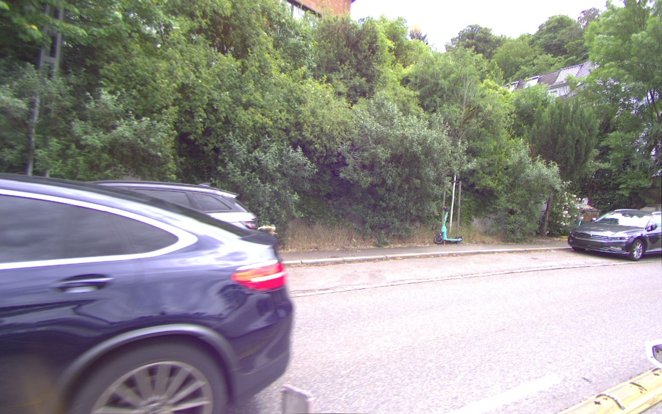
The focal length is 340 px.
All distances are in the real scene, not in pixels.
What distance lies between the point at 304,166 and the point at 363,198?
7.57 ft

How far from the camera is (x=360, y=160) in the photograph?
9481 millimetres

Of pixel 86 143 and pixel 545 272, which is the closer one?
pixel 86 143

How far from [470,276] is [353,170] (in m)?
4.73

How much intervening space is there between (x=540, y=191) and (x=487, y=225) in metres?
2.28

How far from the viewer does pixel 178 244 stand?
221cm

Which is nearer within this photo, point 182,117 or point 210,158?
point 182,117

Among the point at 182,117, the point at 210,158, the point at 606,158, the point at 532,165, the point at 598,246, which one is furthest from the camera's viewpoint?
the point at 606,158

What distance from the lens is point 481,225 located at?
1410cm

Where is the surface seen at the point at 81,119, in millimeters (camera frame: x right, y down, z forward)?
(-5498, -1878, 7395)

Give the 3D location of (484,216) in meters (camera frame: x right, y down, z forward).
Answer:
(6.31, 0.30, 14.15)

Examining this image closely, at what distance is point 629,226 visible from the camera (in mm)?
10408

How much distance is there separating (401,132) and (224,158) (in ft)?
15.2

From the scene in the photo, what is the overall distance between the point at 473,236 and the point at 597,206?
1201cm

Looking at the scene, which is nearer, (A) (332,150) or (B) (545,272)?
(B) (545,272)

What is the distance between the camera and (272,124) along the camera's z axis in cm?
863

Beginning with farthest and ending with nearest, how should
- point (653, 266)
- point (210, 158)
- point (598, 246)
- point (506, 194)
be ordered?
point (506, 194), point (598, 246), point (653, 266), point (210, 158)

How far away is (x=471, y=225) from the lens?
12.3 meters

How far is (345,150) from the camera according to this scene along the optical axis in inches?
401

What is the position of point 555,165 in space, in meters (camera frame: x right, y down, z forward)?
(7.63, -1.46, 11.65)

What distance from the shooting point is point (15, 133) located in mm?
6106

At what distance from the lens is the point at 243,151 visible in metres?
7.94

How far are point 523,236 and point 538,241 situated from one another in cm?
111
